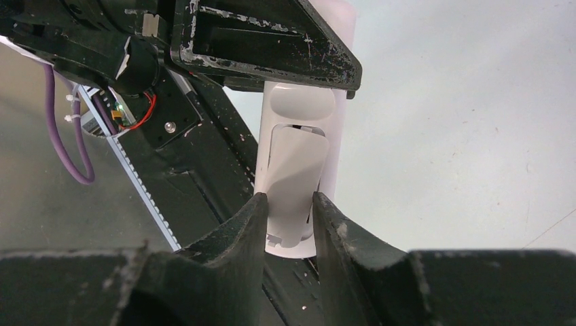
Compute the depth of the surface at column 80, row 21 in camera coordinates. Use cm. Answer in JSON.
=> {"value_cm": 16.1}
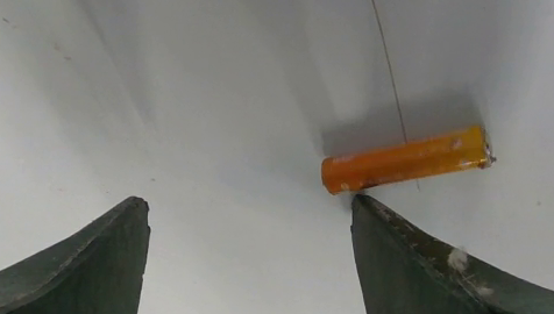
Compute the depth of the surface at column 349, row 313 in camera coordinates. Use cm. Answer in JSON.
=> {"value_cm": 18.3}
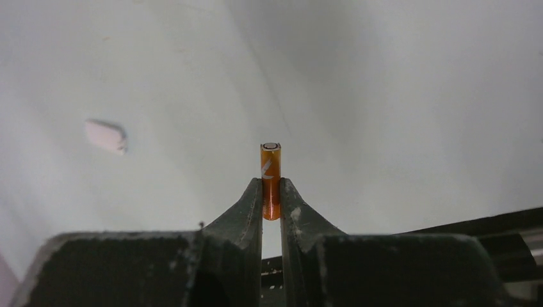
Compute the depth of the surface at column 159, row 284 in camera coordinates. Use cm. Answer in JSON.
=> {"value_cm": 3.0}
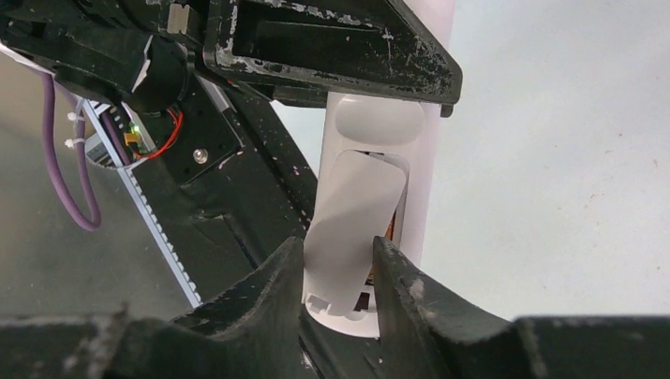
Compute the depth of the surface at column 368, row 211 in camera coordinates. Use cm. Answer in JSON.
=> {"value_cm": 14.8}
